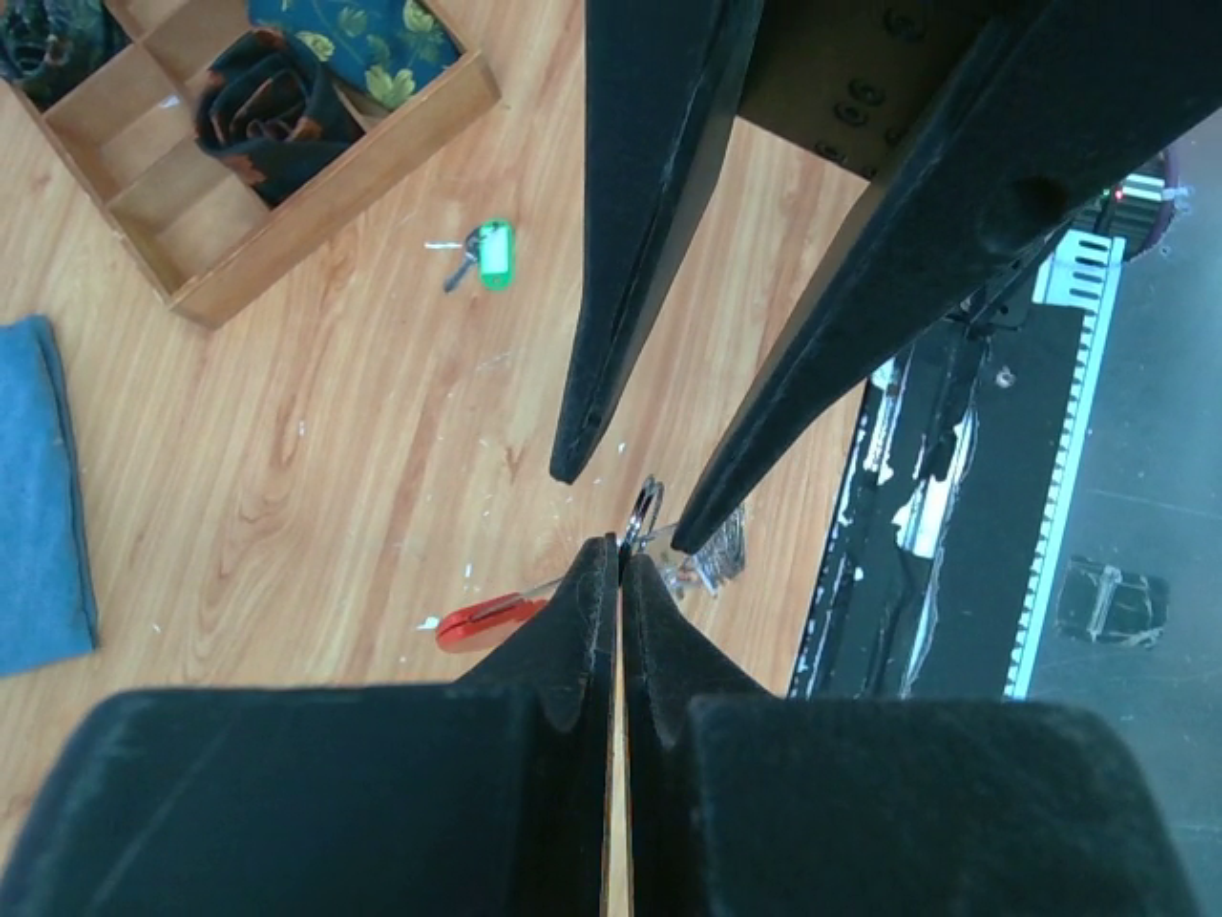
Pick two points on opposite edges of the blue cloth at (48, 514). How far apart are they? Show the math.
Actual size ≈ 23.8 cm
Endpoints: (48, 321), (48, 661)
Size in pixels = 661 - 321 = 340 px
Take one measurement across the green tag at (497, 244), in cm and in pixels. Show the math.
Actual size ≈ 4.7 cm
Endpoints: (497, 220), (497, 289)
Size in pixels = 289 - 220 = 69 px
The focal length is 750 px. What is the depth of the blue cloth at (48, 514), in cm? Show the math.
Distance from the camera = focal length * actual size / size in pixels = 750 * 23.8 / 340 = 52.5 cm
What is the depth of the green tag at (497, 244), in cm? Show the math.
Distance from the camera = focal length * actual size / size in pixels = 750 * 4.7 / 69 = 51.1 cm
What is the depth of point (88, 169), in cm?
50.9
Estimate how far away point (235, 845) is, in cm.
3.0
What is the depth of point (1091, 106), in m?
0.073
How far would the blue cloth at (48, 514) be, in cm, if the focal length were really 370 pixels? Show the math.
Distance from the camera = focal length * actual size / size in pixels = 370 * 23.8 / 340 = 25.9 cm
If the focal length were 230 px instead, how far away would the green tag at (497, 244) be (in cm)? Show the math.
Distance from the camera = focal length * actual size / size in pixels = 230 * 4.7 / 69 = 15.7 cm
